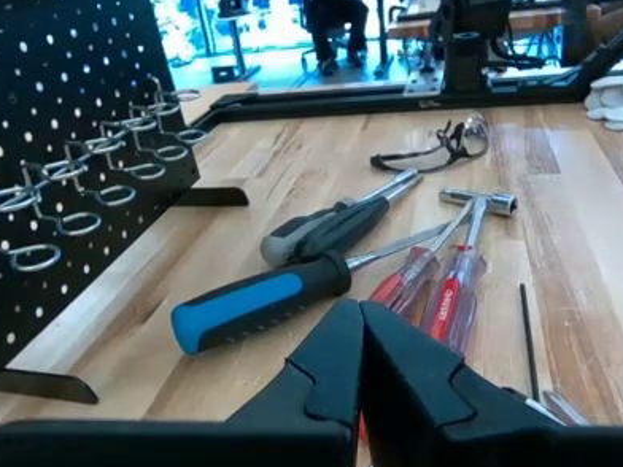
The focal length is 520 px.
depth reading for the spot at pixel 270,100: 829 millimeters
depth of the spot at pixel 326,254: 375 millimeters
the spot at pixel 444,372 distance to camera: 71 millimeters
